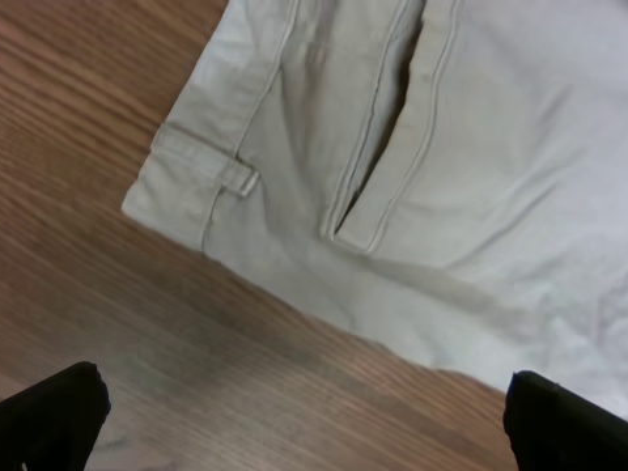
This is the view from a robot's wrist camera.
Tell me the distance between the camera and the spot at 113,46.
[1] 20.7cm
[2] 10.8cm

1

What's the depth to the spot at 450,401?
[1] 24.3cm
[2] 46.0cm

1

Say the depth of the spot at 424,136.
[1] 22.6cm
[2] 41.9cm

1

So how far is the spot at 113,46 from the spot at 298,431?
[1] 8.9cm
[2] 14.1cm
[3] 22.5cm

3

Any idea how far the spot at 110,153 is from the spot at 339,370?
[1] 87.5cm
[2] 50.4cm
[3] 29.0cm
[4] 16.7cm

4

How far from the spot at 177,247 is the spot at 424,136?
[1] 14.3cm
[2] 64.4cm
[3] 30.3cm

1

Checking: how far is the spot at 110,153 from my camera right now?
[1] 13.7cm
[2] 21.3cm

2

